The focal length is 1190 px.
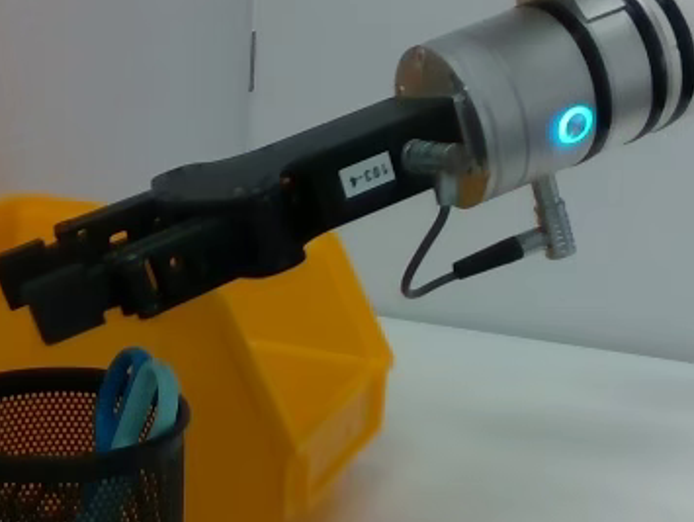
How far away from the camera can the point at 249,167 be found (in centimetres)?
36.4

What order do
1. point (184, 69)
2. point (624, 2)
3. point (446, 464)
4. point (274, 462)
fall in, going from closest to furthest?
point (624, 2)
point (274, 462)
point (446, 464)
point (184, 69)

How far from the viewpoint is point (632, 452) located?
65.3 centimetres

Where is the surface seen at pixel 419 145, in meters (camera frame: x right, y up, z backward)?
(0.021, 0.034, -0.360)

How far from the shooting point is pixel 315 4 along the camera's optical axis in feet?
2.90

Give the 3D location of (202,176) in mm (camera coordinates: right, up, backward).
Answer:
(-44, 26, -365)

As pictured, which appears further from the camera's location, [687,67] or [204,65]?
[204,65]

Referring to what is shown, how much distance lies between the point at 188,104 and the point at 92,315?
489 mm

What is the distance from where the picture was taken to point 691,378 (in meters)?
0.79

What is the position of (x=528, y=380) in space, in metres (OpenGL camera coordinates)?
(0.116, -0.077, -0.769)

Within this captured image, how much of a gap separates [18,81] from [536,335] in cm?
42.5

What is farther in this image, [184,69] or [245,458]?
[184,69]

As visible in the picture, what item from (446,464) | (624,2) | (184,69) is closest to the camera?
(624,2)

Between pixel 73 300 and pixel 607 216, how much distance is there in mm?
565

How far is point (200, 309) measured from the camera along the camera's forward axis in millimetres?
459

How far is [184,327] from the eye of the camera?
0.46m

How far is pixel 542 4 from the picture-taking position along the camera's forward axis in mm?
376

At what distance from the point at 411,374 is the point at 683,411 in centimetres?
16.5

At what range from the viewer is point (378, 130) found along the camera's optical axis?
35.7cm

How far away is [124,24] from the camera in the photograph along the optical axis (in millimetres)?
723

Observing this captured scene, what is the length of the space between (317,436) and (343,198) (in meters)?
0.16

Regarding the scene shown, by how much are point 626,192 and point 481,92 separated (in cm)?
50.9
